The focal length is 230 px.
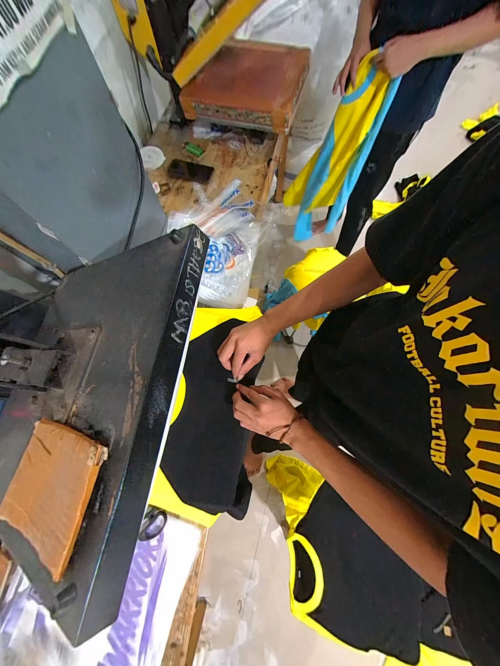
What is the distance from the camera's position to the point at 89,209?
49.9 cm

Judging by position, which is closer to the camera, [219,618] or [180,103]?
[180,103]

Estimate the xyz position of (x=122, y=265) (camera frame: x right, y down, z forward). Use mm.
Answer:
(-201, -106, 366)

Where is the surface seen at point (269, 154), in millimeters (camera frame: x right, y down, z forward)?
(71, -647, 837)

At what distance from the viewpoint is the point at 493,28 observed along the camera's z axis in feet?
1.95

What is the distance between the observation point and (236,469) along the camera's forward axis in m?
0.49

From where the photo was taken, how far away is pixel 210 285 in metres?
0.69

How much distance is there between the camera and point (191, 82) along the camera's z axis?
776mm

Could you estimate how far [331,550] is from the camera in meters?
0.69

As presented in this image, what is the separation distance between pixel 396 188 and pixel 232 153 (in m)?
1.28

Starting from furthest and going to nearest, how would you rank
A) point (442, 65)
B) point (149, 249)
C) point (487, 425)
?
point (442, 65), point (149, 249), point (487, 425)

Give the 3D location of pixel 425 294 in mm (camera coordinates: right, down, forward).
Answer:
(197, -43, 260)

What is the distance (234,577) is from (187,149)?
71.98 inches

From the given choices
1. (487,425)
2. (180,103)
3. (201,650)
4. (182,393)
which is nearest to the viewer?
(487,425)

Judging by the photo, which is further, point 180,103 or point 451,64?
point 180,103

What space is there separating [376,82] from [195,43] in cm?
68.7

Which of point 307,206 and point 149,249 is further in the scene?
point 307,206

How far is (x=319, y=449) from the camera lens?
15.37 inches

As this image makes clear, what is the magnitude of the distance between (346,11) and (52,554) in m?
1.53

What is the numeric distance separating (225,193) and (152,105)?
595mm

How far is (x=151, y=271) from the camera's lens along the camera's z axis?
1.020 feet

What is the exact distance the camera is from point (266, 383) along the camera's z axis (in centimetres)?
130.9

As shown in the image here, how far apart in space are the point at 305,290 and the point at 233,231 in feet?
1.32
